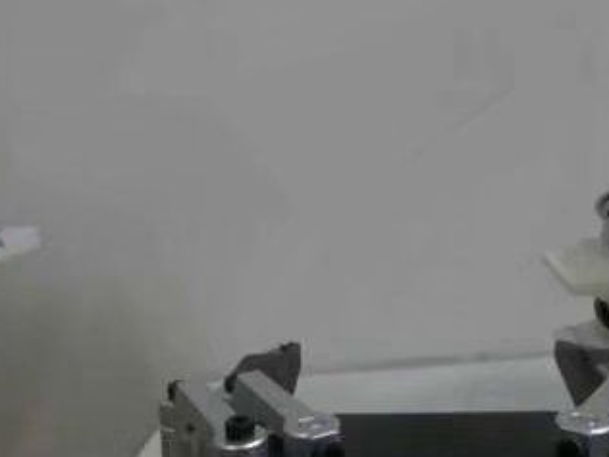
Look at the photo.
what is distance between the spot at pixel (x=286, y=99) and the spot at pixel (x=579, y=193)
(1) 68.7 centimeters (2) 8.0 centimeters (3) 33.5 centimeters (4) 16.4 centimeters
(3) 33.5 centimeters
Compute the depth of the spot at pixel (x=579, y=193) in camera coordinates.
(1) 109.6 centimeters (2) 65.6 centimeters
(2) 65.6 centimeters
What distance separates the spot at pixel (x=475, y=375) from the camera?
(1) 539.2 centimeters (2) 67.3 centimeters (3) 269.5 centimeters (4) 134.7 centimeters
(2) 67.3 centimeters
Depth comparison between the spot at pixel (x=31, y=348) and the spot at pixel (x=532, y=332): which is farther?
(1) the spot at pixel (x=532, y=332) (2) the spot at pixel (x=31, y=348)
(2) the spot at pixel (x=31, y=348)
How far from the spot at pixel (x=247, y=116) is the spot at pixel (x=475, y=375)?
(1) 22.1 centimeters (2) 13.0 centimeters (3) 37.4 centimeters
(3) 37.4 centimeters
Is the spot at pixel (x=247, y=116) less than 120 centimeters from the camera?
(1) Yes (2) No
(1) Yes
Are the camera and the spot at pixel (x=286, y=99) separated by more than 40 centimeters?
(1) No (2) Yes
(2) Yes
